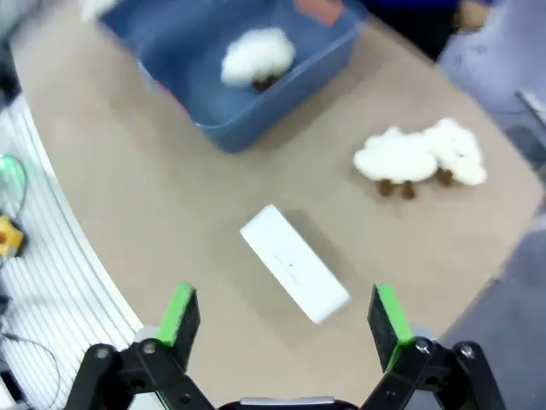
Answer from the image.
Prompt: Of the point at column 360, row 37 and the point at column 472, row 386, which has the smaller depth?
Response: point at column 472, row 386

Prompt: Depth to the point at column 195, row 216, please. [centimeters]
Response: 41

Prompt: How much more distant than the point at column 451, row 227 is the point at column 267, row 18 in centimeters?
Response: 9

Prompt: Let me know whether the point at column 270, row 304 is farther from the camera than 30 centimeters. Answer yes or no.
Response: Yes.

Prompt: The point at column 277, row 47 is how far from the camera in centimeters?
Response: 40

